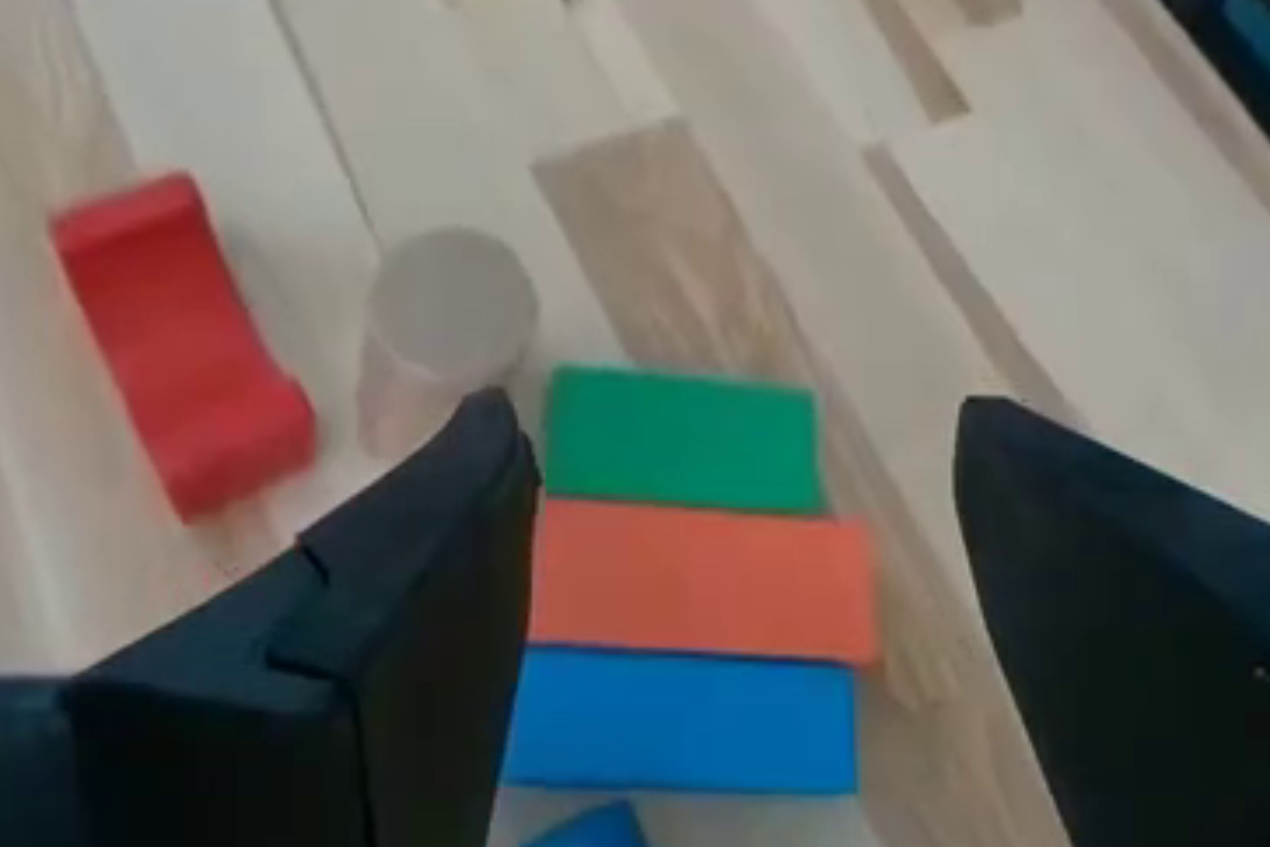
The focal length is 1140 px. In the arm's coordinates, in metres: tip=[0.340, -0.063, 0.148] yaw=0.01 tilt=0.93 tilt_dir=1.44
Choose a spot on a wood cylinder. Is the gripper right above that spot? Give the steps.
Wood cylinder: pixel (446, 330)
Spot straight below the gripper: (574, 714)
Offset right in the image ~ -0.030 m
Offset up in the image ~ 0.053 m
Image right, in the arm's axes = (cos(yaw), sin(yaw)) = (cos(0.01), sin(0.01)) = (1.000, 0.010)
Image up, in the arm's axes = (-sin(yaw), cos(yaw)) = (-0.010, 1.000)
Move = offset right * image right + offset up * image up = -0.030 * (1.000, 0.010) + 0.053 * (-0.010, 1.000) = (-0.031, 0.053) m
Target = tip + move = (0.340, -0.063) + (-0.031, 0.053) = (0.309, -0.010) m
Length of the move = sqrt((-0.031)**2 + 0.053**2) = 0.061 m
Lined up (within 0.02 m)? 0.061 >= 0.02, so no
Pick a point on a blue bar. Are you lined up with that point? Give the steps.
Blue bar: pixel (683, 719)
Spot straight below the gripper: (574, 714)
Offset right in the image ~ 0.022 m
Offset up in the image ~ 0.001 m
Image right, in the arm's axes = (cos(yaw), sin(yaw)) = (cos(0.01), sin(0.01)) = (1.000, 0.010)
Image up, in the arm's axes = (-sin(yaw), cos(yaw)) = (-0.010, 1.000)
Move = offset right * image right + offset up * image up = 0.022 * (1.000, 0.010) + 0.001 * (-0.010, 1.000) = (0.022, 0.001) m
Target = tip + move = (0.340, -0.063) + (0.022, 0.001) = (0.362, -0.062) m
Length of the move = sqrt(0.022**2 + 0.001**2) = 0.022 m
Lined up (within 0.02 m)? 0.022 >= 0.02, so no
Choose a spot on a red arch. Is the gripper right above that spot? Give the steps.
Red arch: pixel (176, 334)
Spot straight below the gripper: (574, 714)
Offset right in the image ~ -0.086 m
Offset up in the image ~ 0.070 m
Image right, in the arm's axes = (cos(yaw), sin(yaw)) = (cos(0.01), sin(0.01)) = (1.000, 0.010)
Image up, in the arm's axes = (-sin(yaw), cos(yaw)) = (-0.010, 1.000)
Move = offset right * image right + offset up * image up = -0.086 * (1.000, 0.010) + 0.070 * (-0.010, 1.000) = (-0.087, 0.069) m
Target = tip + move = (0.340, -0.063) + (-0.087, 0.069) = (0.253, 0.006) m
Length of the move = sqrt((-0.087)**2 + 0.069**2) = 0.111 m
Lined up (within 0.02 m)? 0.111 >= 0.02, so no
